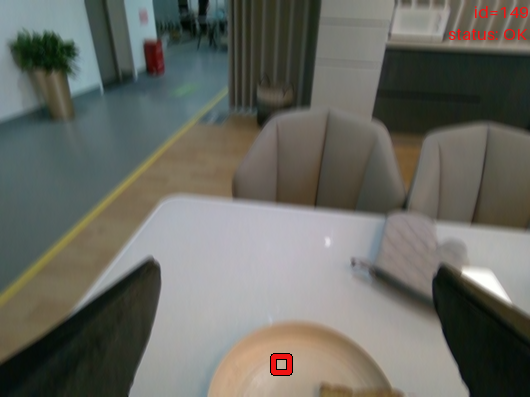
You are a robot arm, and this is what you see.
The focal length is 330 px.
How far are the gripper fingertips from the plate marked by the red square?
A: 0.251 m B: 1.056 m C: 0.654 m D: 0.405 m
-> D
